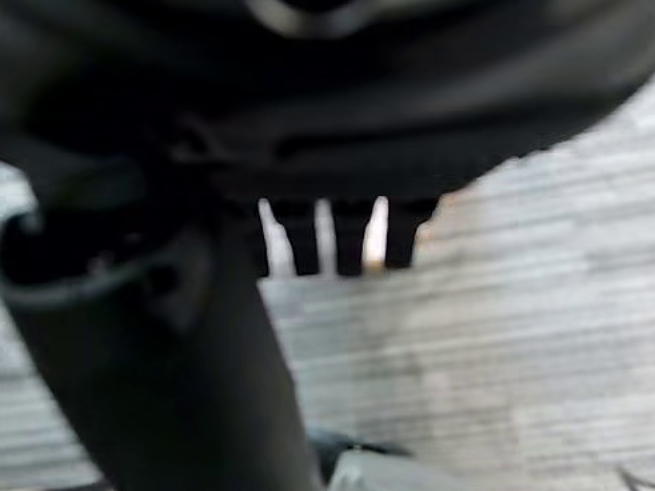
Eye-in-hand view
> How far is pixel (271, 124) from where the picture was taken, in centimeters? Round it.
6 cm
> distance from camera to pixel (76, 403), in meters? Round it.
0.07 m
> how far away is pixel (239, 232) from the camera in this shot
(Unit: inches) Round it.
3 in
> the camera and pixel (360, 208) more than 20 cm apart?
No
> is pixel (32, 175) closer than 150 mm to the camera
Yes
